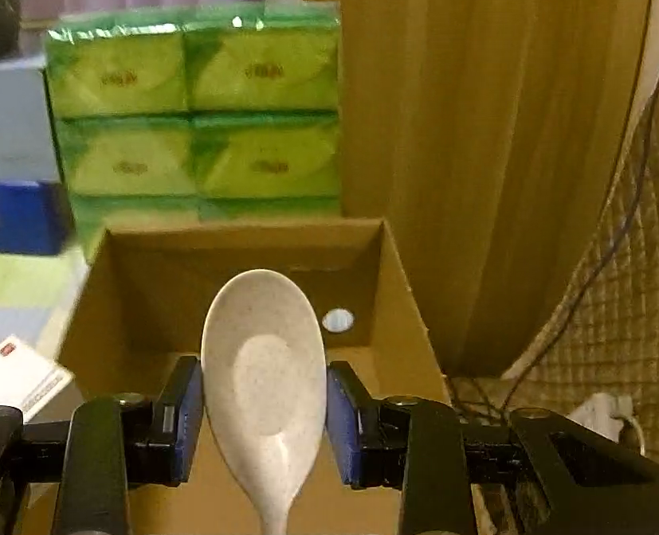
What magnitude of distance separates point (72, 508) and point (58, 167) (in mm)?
547

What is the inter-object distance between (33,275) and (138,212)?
0.137 metres

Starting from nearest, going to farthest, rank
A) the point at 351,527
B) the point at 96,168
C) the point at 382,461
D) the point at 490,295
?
the point at 382,461 < the point at 351,527 < the point at 96,168 < the point at 490,295

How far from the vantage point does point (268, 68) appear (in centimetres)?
48.0

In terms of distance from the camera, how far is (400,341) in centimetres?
40.3

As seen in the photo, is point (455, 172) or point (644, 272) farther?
point (455, 172)

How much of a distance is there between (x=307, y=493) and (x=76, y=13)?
1.416m

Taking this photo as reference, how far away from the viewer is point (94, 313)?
0.379 meters

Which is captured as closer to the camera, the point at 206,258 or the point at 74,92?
the point at 206,258

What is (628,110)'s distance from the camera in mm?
800

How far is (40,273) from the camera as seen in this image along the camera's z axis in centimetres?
57.0

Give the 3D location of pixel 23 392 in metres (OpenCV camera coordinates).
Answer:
(-0.088, 0.038, 0.156)

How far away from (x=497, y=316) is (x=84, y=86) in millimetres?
764

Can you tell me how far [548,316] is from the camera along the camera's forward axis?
1.020 m

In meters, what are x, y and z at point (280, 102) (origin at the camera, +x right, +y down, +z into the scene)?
(-0.041, -0.141, 0.496)

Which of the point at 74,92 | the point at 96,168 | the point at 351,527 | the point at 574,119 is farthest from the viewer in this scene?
the point at 574,119

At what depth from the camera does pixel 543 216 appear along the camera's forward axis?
89.2cm

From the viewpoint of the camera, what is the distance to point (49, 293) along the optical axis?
0.548m

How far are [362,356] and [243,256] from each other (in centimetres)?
14.0

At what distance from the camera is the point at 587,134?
2.691 feet

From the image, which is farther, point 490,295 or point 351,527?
point 490,295

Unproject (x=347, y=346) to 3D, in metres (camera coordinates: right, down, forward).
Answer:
(0.016, 0.068, 0.510)

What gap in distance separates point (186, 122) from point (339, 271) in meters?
0.191
